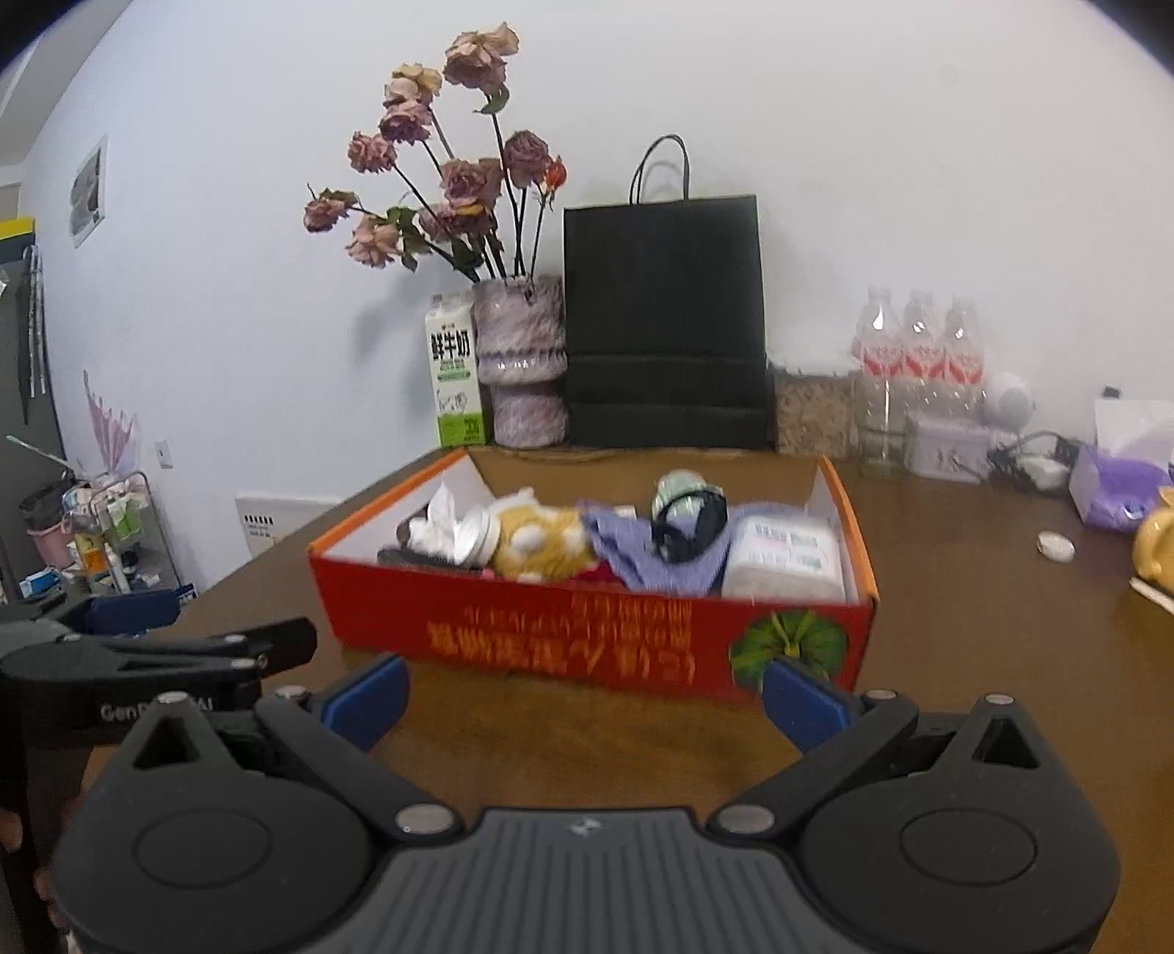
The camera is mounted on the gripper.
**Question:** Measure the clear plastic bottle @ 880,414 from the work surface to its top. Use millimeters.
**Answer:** 197

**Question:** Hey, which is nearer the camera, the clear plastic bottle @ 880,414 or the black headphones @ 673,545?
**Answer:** black headphones

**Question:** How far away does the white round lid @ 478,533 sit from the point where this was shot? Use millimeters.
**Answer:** 368

